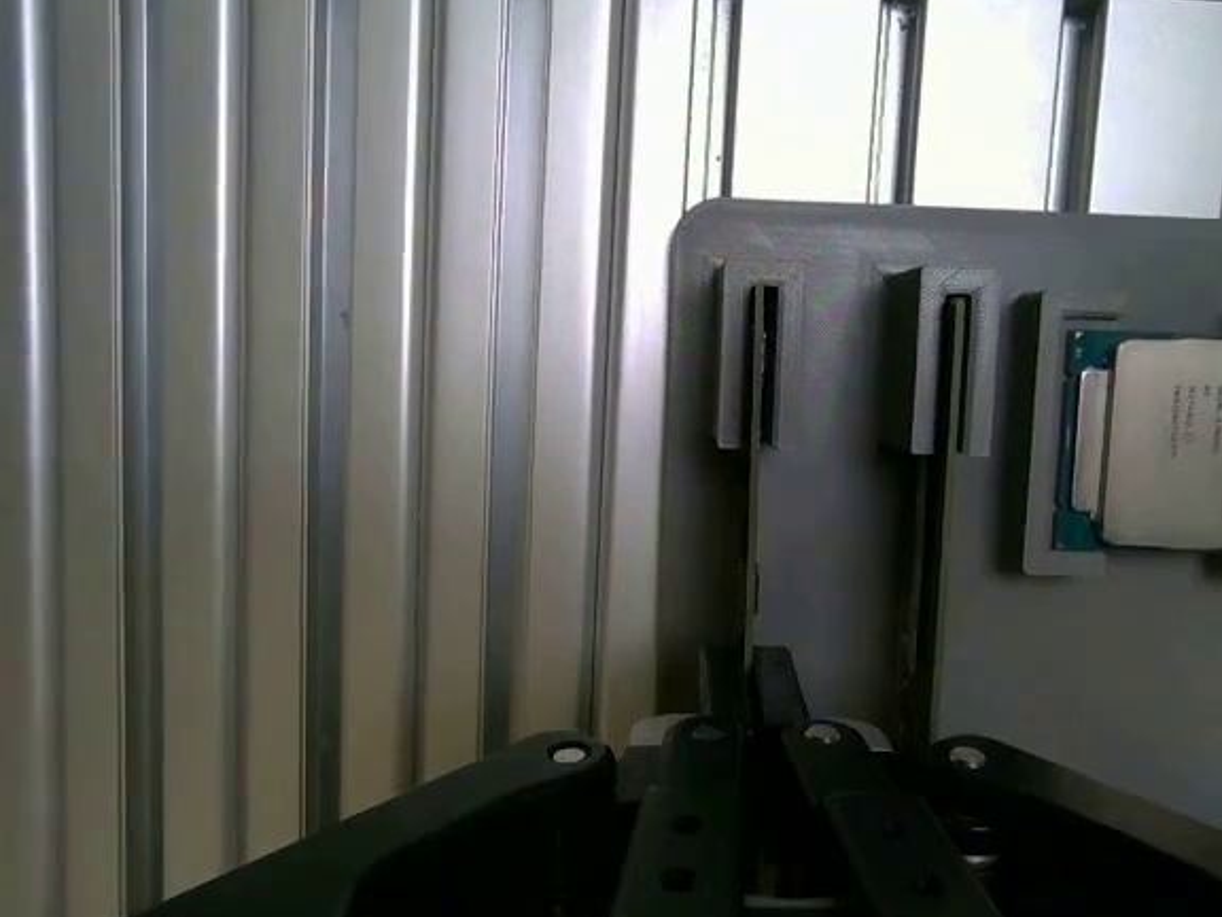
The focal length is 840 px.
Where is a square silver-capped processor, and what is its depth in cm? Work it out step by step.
Pixel: (1199, 427)
Edges: (1190, 548), (1207, 341)
Apparent size = sqrt((1207 - 1190)^2 + (548 - 341)^2) = 208 px
Physical size: about 4.2 cm
Depth = focal length * physical size / apparent size = 840 * 4.2 / 208 = 17.0 cm
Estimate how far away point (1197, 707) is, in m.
0.18
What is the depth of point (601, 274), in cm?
18.1
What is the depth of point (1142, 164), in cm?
18.2
